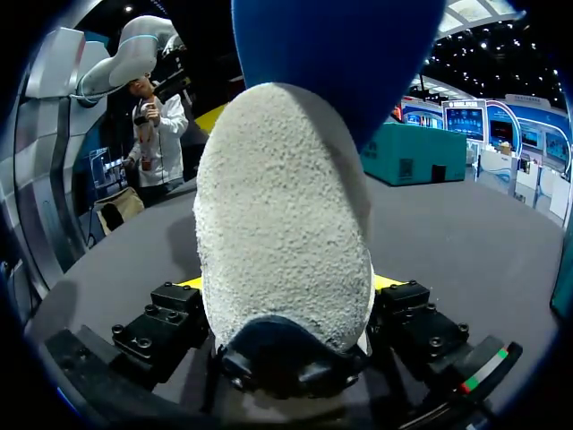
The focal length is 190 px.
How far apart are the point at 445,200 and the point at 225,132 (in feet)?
1.269

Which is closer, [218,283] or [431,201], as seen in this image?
[218,283]

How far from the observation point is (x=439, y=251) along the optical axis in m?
0.155

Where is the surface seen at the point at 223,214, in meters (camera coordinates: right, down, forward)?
(-0.023, 0.003, 0.062)

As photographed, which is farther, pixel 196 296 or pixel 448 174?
pixel 448 174

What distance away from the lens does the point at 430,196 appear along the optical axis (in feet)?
0.992

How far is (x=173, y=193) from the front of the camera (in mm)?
507

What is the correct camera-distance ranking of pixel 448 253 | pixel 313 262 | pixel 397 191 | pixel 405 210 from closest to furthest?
pixel 313 262 → pixel 448 253 → pixel 405 210 → pixel 397 191

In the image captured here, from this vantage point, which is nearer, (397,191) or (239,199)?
(239,199)

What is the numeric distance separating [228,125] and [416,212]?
0.951 feet

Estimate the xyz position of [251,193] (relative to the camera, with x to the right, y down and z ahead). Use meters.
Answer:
(-0.013, -0.004, 0.061)

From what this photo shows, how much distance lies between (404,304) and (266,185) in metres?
0.075

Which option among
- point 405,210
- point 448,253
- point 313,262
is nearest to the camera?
point 313,262

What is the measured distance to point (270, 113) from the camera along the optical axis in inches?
2.39

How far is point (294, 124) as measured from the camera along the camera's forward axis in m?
0.060

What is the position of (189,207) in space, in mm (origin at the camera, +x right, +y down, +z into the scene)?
(-219, 3, 370)

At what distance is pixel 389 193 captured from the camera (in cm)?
33.8

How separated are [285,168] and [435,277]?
164mm

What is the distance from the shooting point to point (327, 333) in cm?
5.4

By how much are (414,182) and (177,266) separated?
474mm

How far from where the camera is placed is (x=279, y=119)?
0.060 meters

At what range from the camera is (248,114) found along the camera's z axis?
62mm

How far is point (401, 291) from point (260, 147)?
0.279 ft
